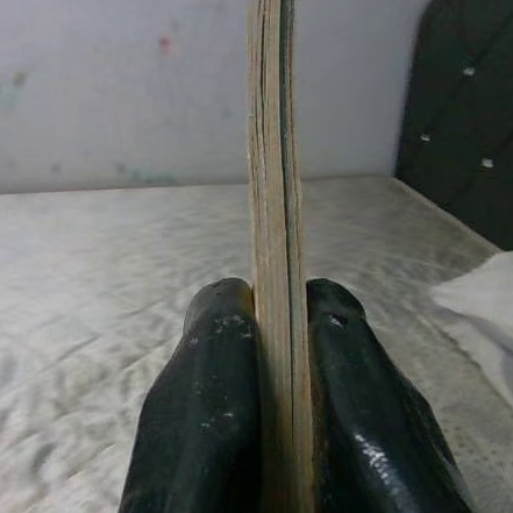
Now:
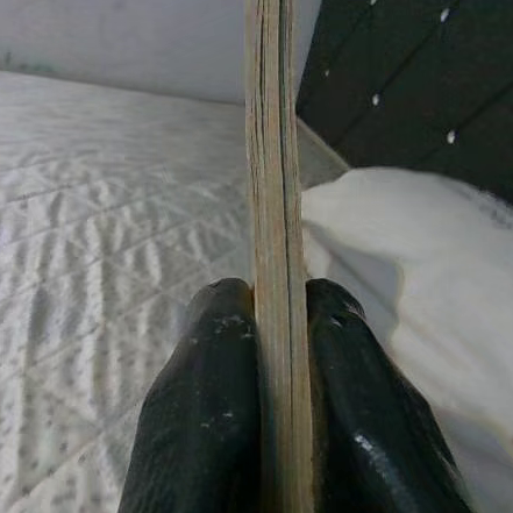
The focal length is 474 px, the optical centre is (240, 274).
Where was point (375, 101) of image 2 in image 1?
[487, 164]
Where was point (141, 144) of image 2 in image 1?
hidden
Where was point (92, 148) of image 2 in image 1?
[234, 255]
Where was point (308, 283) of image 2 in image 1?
on the gripper
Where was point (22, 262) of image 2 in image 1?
hidden
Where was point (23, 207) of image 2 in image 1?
hidden
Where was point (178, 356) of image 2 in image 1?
on the gripper
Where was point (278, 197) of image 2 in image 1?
moved
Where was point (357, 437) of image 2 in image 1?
on the gripper
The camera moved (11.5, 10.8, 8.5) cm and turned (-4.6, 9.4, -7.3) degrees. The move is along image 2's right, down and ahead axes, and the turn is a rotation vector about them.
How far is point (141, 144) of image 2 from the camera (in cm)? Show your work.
Match in image 1: hidden, so can't triangulate
Estimated depth: about 95.8 cm
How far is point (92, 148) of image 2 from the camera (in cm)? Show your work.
Match in image 1: (234, 255)
Lens distortion: small
Without the rotation = (234, 255) rotated by (4.6, -9.4, 7.3) degrees = (160, 210)
Disparity in x = 160 - 92 = 68 px
Pixels from centre = 160 - 240 = -80 px
Depth = (focal length * move right - pixels from centre * move ahead) / disparity = (474 * 11.5 - (-80) * 8.5) / 68 = (5451 - (-680)) / 68 = 6131 / 68 = 90.2 cm
